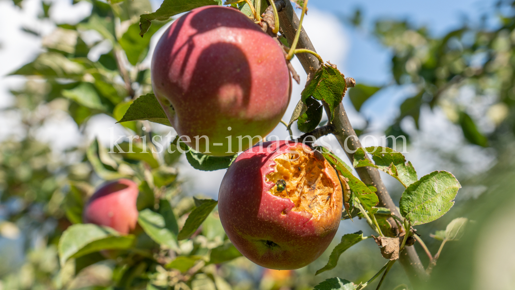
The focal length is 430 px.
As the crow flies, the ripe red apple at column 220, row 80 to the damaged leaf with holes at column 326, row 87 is 67 mm.
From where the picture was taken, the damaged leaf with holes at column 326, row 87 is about 234 mm away.
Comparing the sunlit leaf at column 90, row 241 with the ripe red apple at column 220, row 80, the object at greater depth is the sunlit leaf.
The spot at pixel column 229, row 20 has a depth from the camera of 207 mm.
